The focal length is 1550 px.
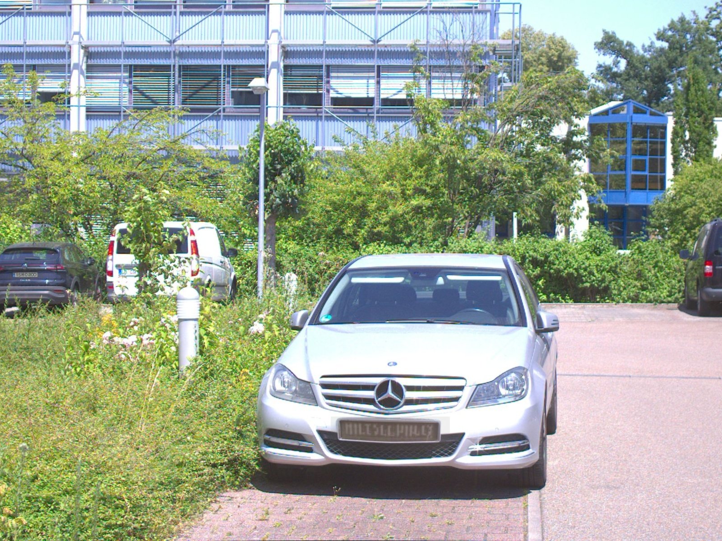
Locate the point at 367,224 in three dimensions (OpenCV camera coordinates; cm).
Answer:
(15, -103, 3503)

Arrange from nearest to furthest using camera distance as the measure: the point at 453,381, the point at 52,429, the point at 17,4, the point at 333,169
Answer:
1. the point at 52,429
2. the point at 453,381
3. the point at 333,169
4. the point at 17,4

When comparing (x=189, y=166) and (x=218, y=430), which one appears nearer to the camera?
(x=218, y=430)

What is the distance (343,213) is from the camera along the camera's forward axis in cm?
3557

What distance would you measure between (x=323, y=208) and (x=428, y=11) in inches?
459

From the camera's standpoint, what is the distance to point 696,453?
1147 cm

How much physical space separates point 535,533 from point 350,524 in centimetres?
101

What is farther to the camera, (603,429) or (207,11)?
(207,11)

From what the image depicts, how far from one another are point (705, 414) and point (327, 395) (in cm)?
592

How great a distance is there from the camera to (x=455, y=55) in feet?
149

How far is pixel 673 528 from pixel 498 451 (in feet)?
3.62

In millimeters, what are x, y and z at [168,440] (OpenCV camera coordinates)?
(-1073, 940, 8582)

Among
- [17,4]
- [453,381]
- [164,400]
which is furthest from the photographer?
[17,4]

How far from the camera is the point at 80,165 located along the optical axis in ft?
121

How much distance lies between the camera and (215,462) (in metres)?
8.56

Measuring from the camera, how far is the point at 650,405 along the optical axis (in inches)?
580

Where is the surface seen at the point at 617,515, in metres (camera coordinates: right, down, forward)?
(1.46, 1.39, 8.87)

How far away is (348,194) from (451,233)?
2505 millimetres

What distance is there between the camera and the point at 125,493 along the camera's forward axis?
740 centimetres

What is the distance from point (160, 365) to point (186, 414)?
2.03 meters

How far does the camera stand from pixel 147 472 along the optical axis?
25.0 ft

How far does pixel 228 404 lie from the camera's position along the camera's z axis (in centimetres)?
1020

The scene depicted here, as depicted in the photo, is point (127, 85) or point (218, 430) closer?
point (218, 430)
